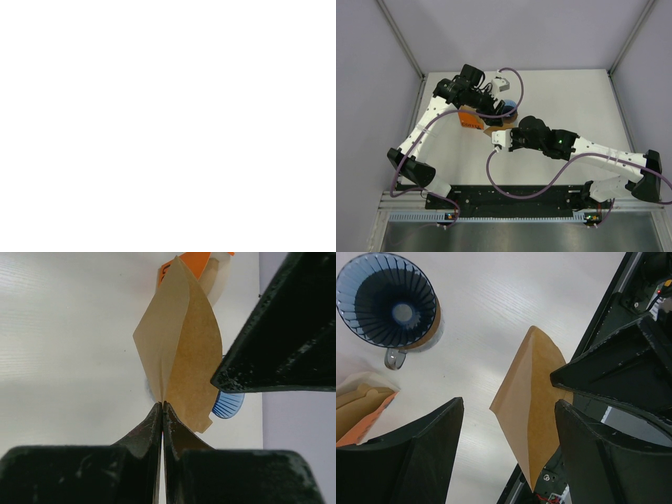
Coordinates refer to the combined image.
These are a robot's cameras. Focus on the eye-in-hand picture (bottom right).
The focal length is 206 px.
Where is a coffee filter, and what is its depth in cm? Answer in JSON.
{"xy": [533, 409], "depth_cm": 17.3}
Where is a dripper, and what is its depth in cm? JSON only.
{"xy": [386, 301], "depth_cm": 26.5}
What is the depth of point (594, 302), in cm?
44.7
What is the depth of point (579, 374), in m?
0.17
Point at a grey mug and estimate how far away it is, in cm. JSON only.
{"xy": [430, 333], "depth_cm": 26.7}
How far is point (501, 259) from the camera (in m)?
0.38
